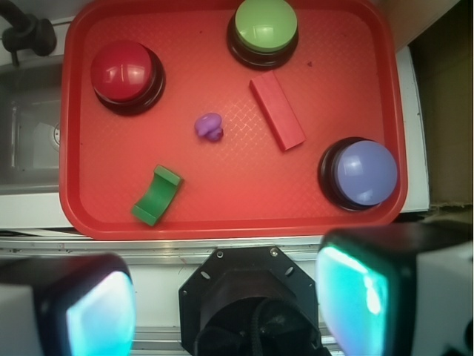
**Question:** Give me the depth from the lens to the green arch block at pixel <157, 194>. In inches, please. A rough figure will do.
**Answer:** Its depth is about 11 inches.

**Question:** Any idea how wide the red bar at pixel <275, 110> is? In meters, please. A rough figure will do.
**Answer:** 0.03 meters

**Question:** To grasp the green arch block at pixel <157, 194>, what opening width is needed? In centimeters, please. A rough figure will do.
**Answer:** About 3 centimeters across.

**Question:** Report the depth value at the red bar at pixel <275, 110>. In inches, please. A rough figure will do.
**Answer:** Roughly 11 inches.

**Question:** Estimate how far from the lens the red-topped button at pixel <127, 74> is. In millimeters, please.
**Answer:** Estimated at 263 millimeters.

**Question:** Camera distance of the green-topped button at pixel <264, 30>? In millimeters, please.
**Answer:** Looks like 264 millimeters.

